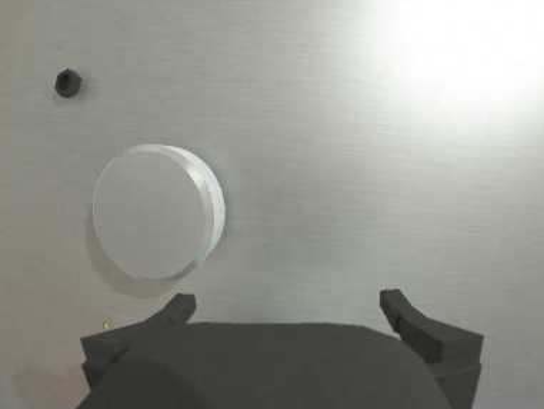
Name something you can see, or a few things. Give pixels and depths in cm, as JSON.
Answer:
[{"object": "nut", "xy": [64, 80], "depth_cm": 21.7}, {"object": "can", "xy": [157, 212], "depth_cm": 18.8}]

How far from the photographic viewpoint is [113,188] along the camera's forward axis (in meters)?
0.189

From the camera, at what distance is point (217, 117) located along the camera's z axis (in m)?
0.212

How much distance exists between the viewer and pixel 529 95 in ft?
0.611

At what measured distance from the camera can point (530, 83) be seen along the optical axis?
185 millimetres

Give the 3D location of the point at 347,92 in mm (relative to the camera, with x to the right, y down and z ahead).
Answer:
(48, -72, 202)

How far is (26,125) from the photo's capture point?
0.751 feet

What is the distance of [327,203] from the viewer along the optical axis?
212mm

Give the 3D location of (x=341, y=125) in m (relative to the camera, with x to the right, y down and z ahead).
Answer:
(0.044, -0.051, 0.205)

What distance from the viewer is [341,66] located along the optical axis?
200mm

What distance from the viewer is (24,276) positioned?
248mm
